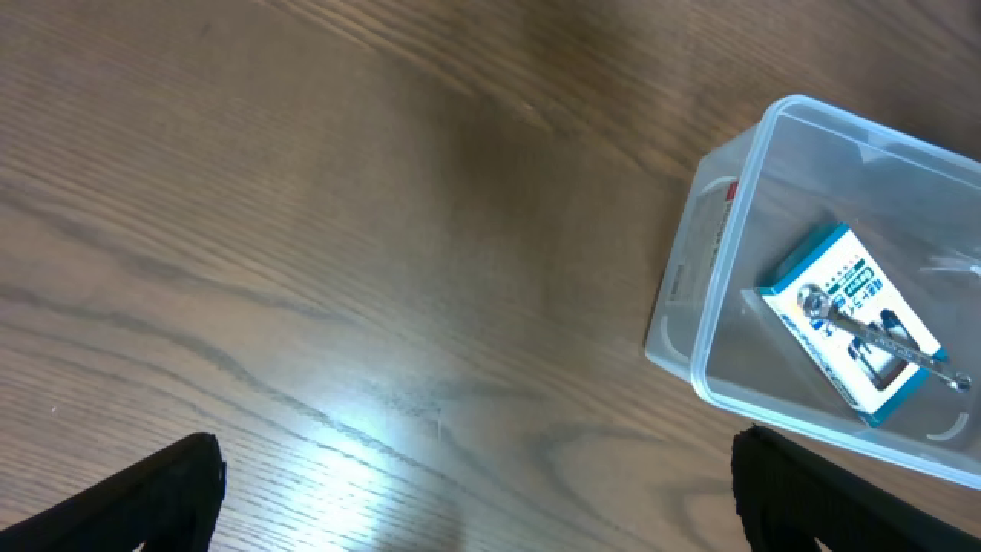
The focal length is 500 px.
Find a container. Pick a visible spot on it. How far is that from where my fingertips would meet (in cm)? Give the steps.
Where the fingertips would meet: at (489, 453), depth ≈ 9.5 cm
Container: at (819, 167), depth ≈ 36.8 cm
Ahead = object depth − fingertip depth = 36.8 − 9.5 = 27.3 cm
Right of the fingertips ≈ 24.3 cm
Down from the fingertips ≈ -11.5 cm
Distance = √(ahead² + right² + down²) = √(27.3² + 24.3² + (-11.5)²) = 38.3 cm
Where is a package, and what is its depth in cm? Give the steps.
Position in the image: (874, 377)
Edge pixels: (811, 356), (896, 290)
Size in the image = √((896 − 811)² + (356 − 290)²) = 108 px
Real size ≈ 7.7 cm
Depth = focal length × real size ÷ size in the image = 500 × 7.7 ÷ 108 = 35.6 cm
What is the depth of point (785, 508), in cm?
8.0
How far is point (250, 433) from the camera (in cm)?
33.7
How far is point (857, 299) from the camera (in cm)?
35.6
